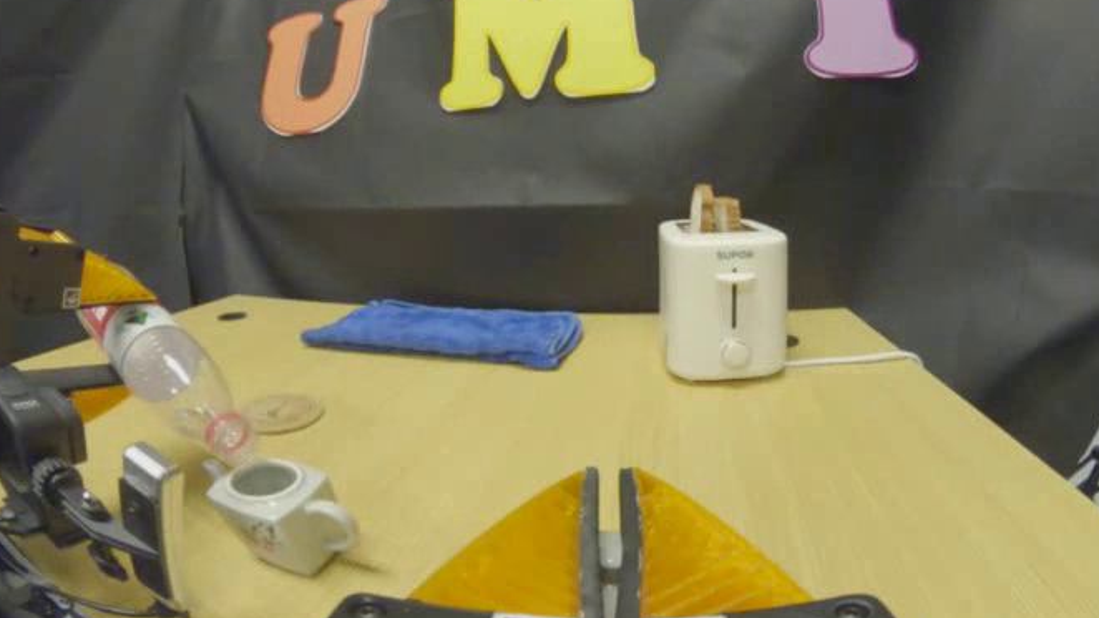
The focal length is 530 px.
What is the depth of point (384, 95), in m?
0.85
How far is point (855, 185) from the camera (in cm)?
66.6
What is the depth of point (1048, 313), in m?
0.56
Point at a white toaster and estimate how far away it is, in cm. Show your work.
Location: (719, 266)
Endpoints: (659, 299), (787, 299)
Size in pixels = 787 - 659 = 128 px
Actual size ≈ 12.9 cm
Depth = focal length × actual size / size in pixels = 530 × 12.9 / 128 = 53.4 cm
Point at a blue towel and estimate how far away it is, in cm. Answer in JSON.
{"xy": [527, 338], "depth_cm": 62.4}
